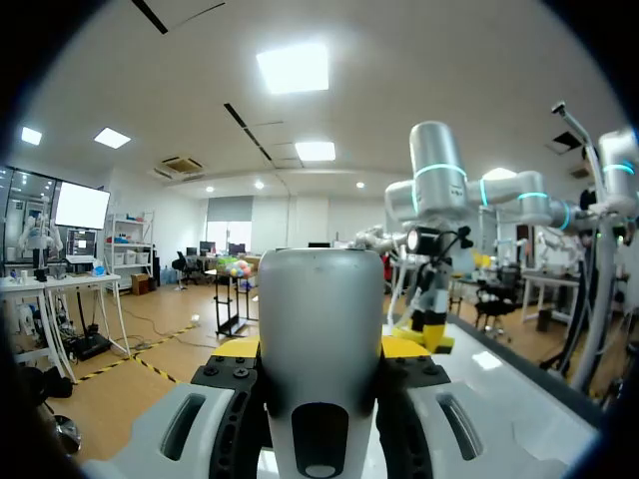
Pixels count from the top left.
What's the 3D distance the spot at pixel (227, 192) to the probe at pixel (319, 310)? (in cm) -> Approximately 570.8 centimeters
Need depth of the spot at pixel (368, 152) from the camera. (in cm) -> Approximately 322.6 centimeters
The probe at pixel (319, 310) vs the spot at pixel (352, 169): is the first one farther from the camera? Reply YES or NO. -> NO
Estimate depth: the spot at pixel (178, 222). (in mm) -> Approximately 4613 millimeters
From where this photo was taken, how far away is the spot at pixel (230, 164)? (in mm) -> Approximately 3615 millimeters
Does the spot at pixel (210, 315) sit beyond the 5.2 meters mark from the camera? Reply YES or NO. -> NO
